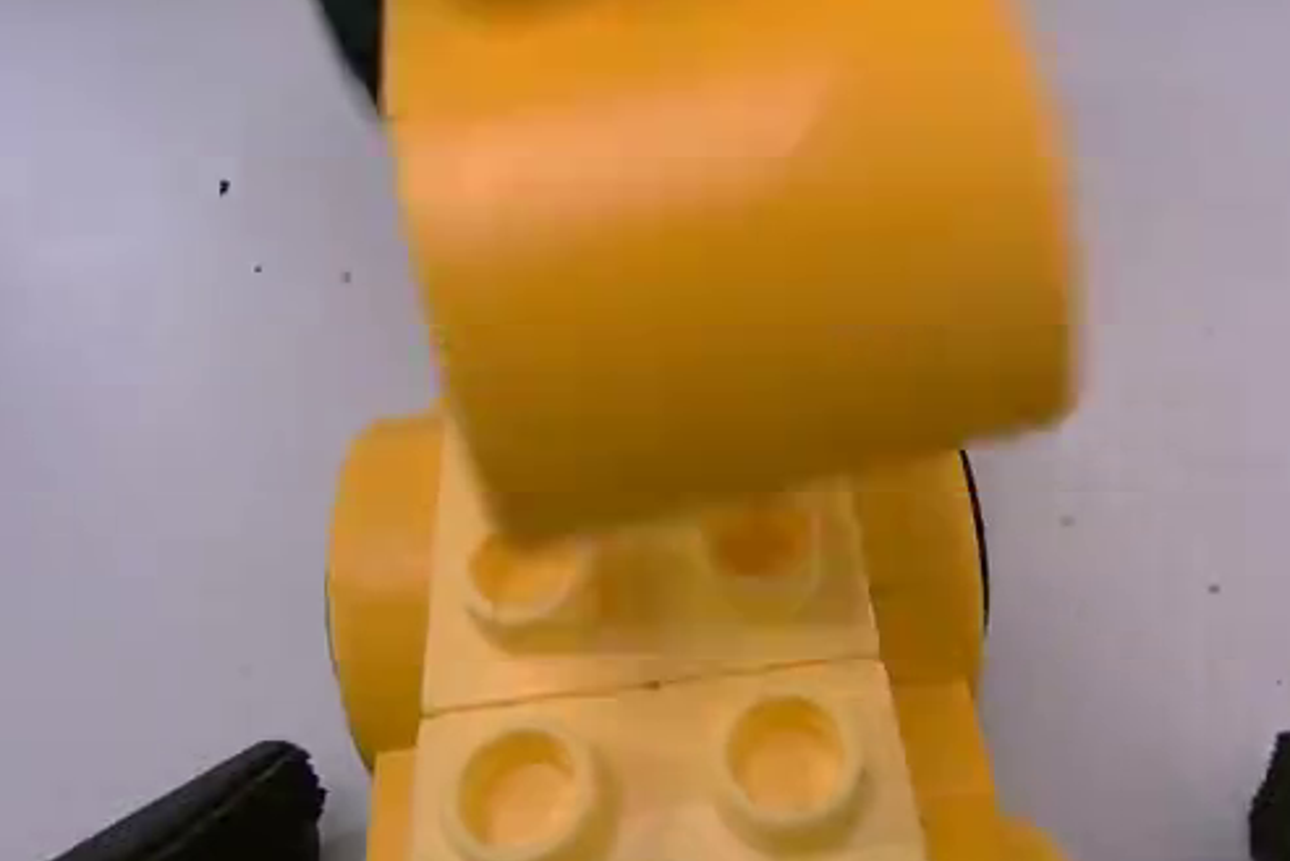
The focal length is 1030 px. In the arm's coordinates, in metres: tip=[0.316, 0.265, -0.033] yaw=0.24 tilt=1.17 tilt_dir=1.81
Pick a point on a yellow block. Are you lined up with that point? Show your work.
Yellow block: pixel (723, 126)
Going straight down, the gripper lands at: (795, 796)
Error right in the image ≈ -0.003 m
Error up in the image ≈ 0.009 m
Image right, in the arm's axes = (cos(yaw), sin(yaw)) = (cos(0.24), sin(0.24)) = (0.971, 0.238)
Image up, in the arm's axes = (-sin(yaw), cos(yaw)) = (-0.238, 0.971)
Move = error right * image right + error up * image up = -0.003 * (0.971, 0.238) + 0.009 * (-0.238, 0.971) = (-0.005, 0.008) m
Target = tip + move = (0.316, 0.265) + (-0.005, 0.008) = (0.311, 0.273) m
Length of the move = sqrt((-0.005)^2 + 0.008^2) = 0.009 m
Lined up (within 0.02 m)? 0.009 < 0.02, so yes
